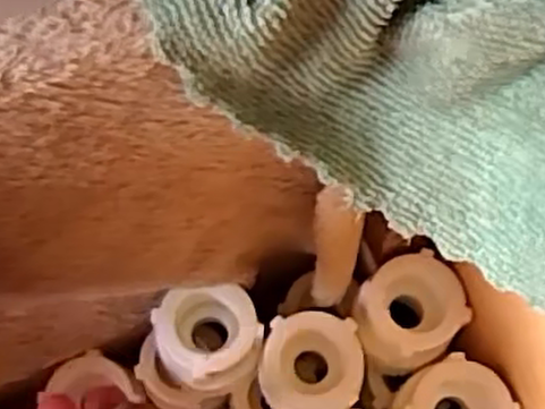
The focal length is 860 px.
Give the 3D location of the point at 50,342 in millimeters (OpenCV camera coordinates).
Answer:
(-80, 50, 311)

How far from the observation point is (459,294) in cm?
31.8

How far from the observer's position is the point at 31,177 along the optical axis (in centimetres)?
19.0

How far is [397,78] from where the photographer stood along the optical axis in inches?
7.99

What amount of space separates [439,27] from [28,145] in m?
0.088

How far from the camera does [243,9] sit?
165 millimetres

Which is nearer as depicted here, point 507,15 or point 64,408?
point 507,15

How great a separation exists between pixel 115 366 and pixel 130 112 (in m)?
0.206

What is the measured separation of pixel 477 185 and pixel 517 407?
0.132m

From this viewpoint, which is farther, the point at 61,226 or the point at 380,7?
the point at 61,226

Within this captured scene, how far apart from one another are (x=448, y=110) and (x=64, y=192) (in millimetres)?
92

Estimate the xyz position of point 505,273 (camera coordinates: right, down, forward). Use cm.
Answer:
(5.4, 1.6, 20.0)

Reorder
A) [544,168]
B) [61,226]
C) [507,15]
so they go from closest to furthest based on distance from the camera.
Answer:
[507,15] → [544,168] → [61,226]

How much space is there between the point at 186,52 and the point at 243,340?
0.534ft

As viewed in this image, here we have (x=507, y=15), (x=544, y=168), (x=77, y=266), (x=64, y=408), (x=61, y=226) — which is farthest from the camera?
(x=64, y=408)

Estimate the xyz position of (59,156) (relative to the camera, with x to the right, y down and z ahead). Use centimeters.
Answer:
(-4.6, -1.0, 18.8)

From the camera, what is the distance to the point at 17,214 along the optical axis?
0.201 metres

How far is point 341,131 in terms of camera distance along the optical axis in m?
0.203

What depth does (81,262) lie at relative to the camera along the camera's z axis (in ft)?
0.761

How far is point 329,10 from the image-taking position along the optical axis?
17.7 centimetres

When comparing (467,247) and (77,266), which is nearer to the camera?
(467,247)

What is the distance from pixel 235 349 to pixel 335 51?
0.154 metres

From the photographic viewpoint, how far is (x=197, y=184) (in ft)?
0.768
